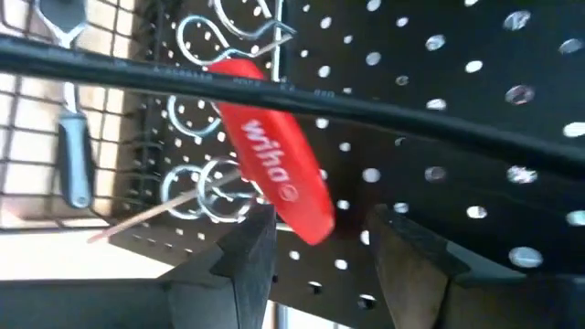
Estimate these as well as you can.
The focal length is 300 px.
Q: Is the gripper pointing at the red handle located at (279,164) tightly enough, meaning within 5 centimeters?
A: Yep
